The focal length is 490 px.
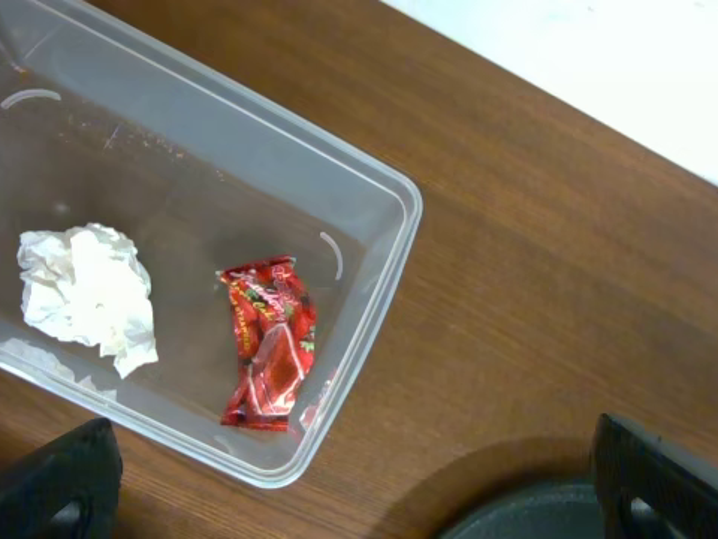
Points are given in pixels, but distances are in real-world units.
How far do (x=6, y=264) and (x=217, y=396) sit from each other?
166mm

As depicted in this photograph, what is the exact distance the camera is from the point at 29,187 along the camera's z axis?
0.34 meters

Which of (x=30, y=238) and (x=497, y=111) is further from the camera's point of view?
(x=497, y=111)

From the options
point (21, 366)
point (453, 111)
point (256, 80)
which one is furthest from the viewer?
point (453, 111)

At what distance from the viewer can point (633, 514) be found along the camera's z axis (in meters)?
0.08

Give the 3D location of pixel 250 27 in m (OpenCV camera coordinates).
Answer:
(-0.092, -0.204, 0.410)

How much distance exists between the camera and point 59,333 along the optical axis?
0.30 m

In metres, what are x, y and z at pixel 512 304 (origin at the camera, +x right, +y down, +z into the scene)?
(0.124, 0.029, 0.392)

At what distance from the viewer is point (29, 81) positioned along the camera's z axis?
353 mm

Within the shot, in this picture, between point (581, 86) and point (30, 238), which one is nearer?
point (30, 238)

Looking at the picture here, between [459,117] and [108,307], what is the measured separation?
31.8 cm

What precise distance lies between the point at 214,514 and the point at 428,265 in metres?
0.23

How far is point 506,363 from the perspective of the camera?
14.90 inches

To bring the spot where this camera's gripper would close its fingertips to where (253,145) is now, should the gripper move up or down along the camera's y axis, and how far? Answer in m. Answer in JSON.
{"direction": "up", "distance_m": 0.116}

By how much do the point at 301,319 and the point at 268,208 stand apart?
3.94 inches

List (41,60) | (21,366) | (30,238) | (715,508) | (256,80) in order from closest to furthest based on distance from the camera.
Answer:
1. (715,508)
2. (21,366)
3. (30,238)
4. (41,60)
5. (256,80)

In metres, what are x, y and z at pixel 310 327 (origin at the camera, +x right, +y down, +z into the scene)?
(-0.031, 0.037, 0.316)

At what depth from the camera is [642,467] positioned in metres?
0.08

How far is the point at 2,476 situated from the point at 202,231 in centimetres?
29.9

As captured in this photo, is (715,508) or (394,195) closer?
(715,508)

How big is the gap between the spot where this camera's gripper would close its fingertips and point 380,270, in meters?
0.19

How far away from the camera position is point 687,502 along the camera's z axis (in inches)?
2.70

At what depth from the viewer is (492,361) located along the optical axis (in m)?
0.38

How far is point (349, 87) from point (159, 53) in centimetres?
16.9

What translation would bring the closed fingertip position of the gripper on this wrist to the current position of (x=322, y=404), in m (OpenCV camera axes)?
(-0.018, 0.036, 0.155)

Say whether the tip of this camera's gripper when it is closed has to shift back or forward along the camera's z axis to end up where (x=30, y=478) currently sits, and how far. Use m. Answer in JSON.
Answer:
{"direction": "back", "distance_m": 0.025}

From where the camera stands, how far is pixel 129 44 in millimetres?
290
